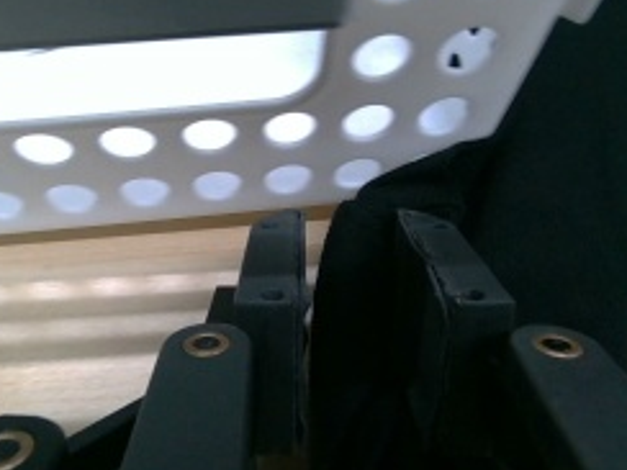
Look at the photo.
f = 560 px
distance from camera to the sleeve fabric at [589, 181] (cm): 14.1
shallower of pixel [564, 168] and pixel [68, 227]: pixel [68, 227]
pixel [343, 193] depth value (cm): 10.8
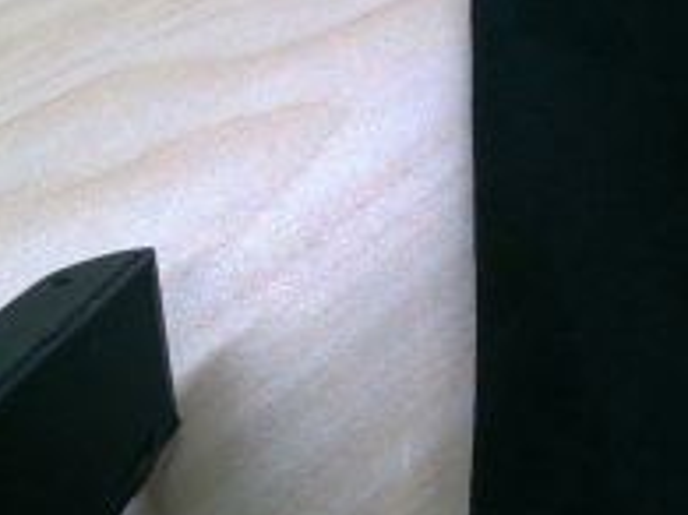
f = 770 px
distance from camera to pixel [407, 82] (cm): 12.5
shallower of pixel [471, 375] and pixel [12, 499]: pixel [12, 499]
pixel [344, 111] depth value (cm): 12.4
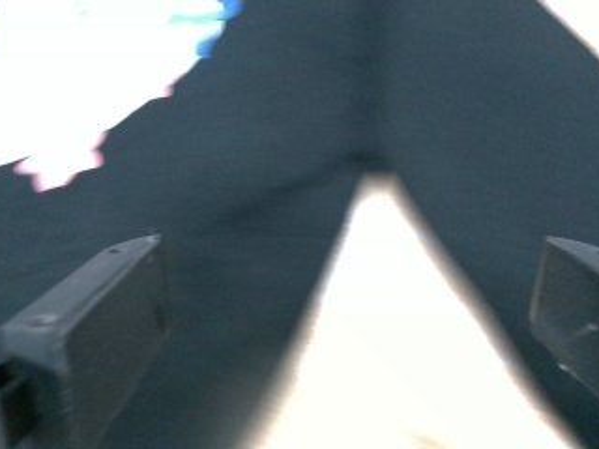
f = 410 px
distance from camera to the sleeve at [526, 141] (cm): 16.3
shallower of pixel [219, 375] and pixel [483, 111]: pixel [219, 375]
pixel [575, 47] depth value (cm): 18.2
